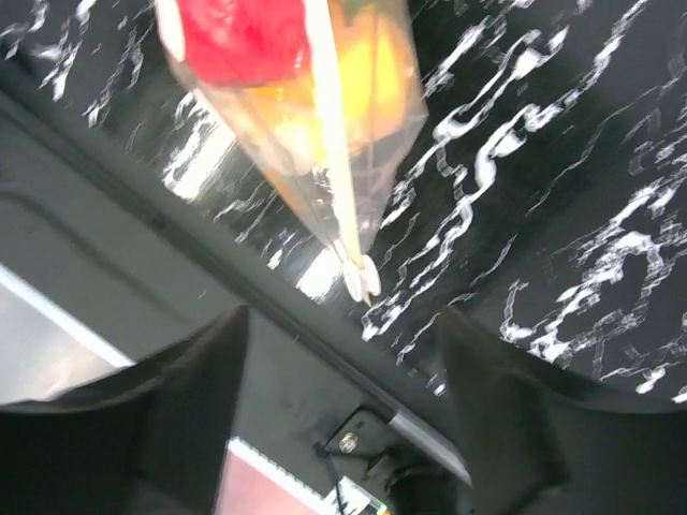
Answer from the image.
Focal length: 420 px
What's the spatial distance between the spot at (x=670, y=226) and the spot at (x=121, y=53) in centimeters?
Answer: 47 cm
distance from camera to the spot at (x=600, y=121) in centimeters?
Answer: 33 cm
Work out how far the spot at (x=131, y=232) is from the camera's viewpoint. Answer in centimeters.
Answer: 37 cm
